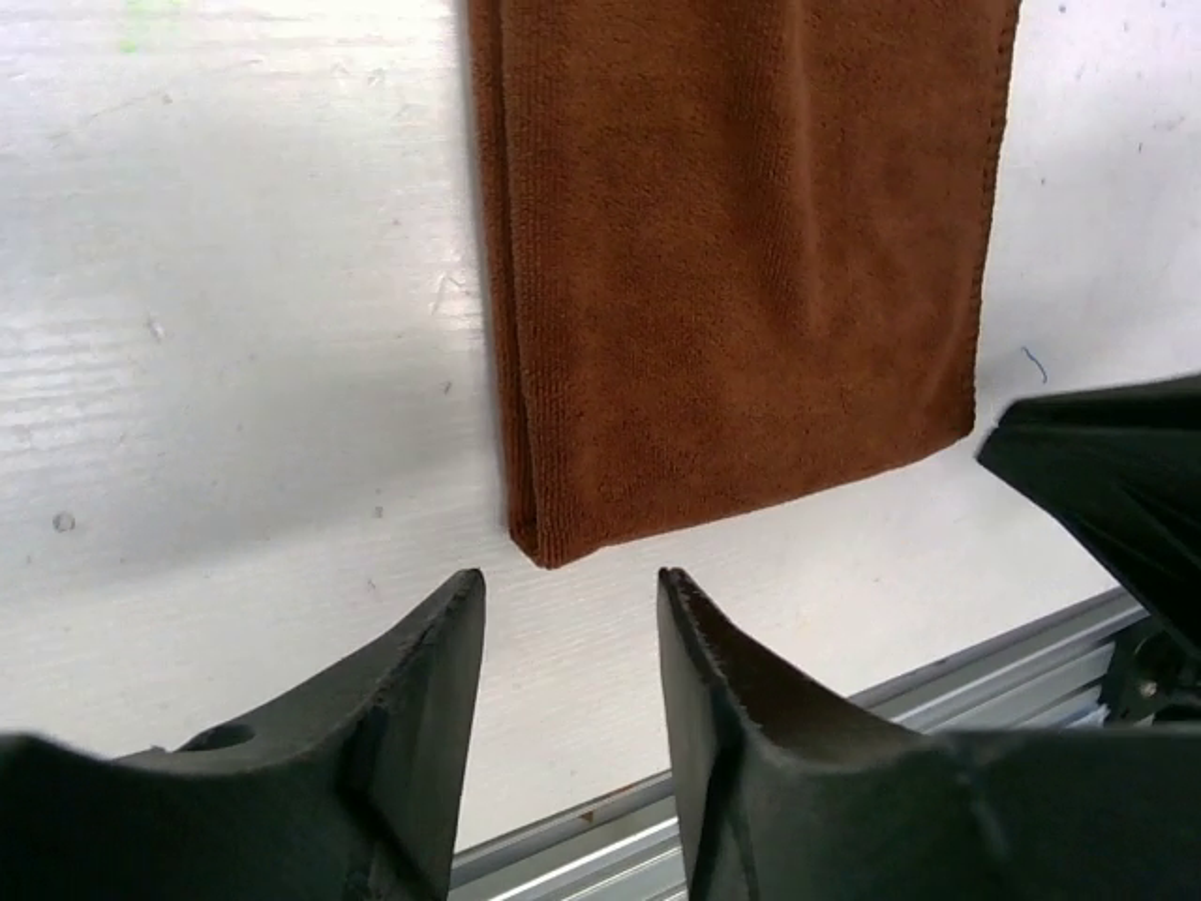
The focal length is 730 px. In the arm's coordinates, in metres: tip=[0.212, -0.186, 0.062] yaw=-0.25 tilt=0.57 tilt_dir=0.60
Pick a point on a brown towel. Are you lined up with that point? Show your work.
Brown towel: pixel (740, 192)
Spot straight below the gripper: (505, 479)
Error right in the image ≈ 0.060 m
Error up in the image ≈ 0.069 m
Image right, in the arm's axes = (cos(yaw), sin(yaw)) = (cos(-0.25), sin(-0.25)) = (0.969, -0.247)
Image up, in the arm's axes = (-sin(yaw), cos(yaw)) = (0.247, 0.969)
Move = error right * image right + error up * image up = 0.060 * (0.969, -0.247) + 0.069 * (0.247, 0.969) = (0.075, 0.052) m
New position = tip + move = (0.212, -0.186) + (0.075, 0.052) = (0.287, -0.134) m
Length of the move = sqrt(0.075^2 + 0.052^2) = 0.091 m
Lined up (within 0.02 m)? 0.091 >= 0.02, so no
